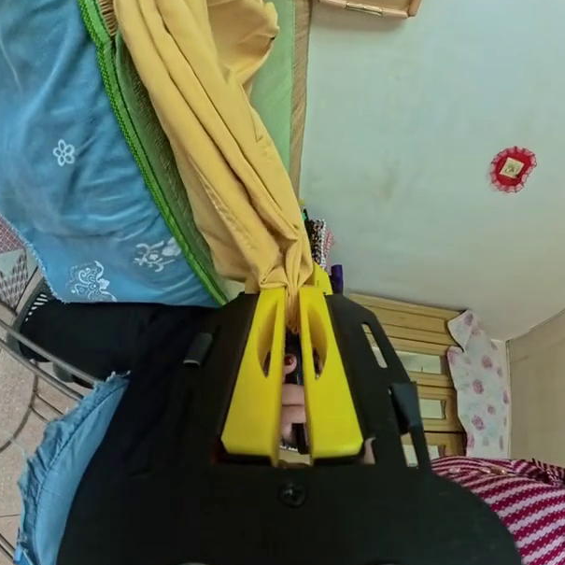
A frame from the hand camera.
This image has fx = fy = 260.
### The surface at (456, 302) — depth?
~246.9 cm

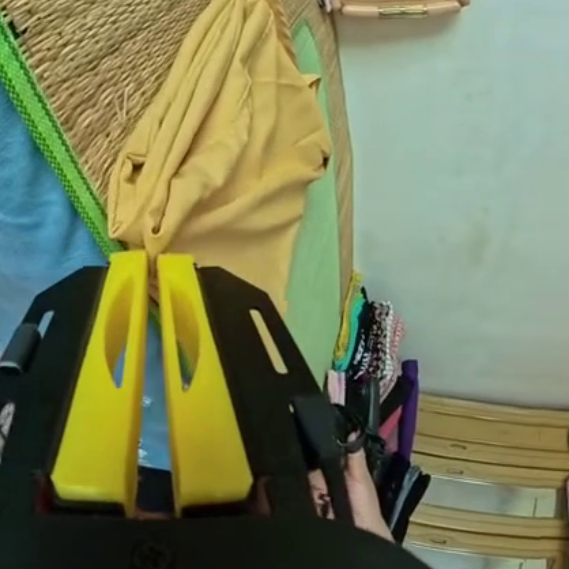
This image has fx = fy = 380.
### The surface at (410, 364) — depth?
~238.6 cm

